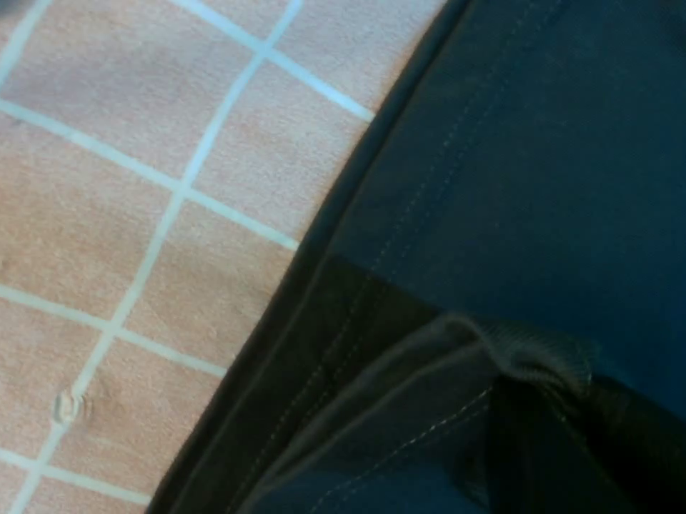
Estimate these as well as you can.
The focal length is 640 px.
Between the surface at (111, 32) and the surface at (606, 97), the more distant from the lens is the surface at (606, 97).
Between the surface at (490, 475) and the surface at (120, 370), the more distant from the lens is the surface at (120, 370).
